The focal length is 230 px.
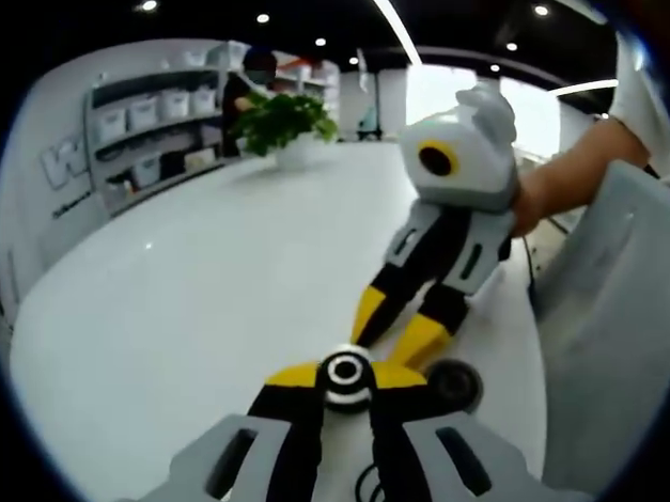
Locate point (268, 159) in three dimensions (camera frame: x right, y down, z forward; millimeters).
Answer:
(-352, -485, 1103)

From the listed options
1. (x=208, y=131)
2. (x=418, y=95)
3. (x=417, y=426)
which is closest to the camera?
(x=417, y=426)

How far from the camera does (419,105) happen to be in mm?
3934

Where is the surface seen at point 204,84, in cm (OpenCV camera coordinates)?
(-148.3, -188.9, 173.6)

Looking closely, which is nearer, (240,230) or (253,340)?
(253,340)

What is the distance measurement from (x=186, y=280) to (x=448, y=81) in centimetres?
543.1

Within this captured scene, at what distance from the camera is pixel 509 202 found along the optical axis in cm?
11.4

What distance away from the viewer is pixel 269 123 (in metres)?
0.604

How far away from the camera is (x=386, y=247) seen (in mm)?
272

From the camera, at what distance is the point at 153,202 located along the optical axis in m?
0.674

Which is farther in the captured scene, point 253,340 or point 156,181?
point 156,181

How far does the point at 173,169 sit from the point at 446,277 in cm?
241.3

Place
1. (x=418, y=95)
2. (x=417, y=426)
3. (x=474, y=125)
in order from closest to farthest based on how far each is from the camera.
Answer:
(x=417, y=426) < (x=474, y=125) < (x=418, y=95)

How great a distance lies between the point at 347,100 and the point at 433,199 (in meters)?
5.310

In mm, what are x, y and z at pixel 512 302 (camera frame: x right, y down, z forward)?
(175, 50, 170)

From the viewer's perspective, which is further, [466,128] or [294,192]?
[294,192]

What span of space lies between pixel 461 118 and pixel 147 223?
673 millimetres

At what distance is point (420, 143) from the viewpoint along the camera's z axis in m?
0.120

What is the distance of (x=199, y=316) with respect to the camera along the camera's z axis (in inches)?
7.24

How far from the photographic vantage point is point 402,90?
3.936 meters

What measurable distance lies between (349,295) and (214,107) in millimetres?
2468

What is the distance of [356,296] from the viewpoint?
20.3 centimetres

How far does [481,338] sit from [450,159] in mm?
137
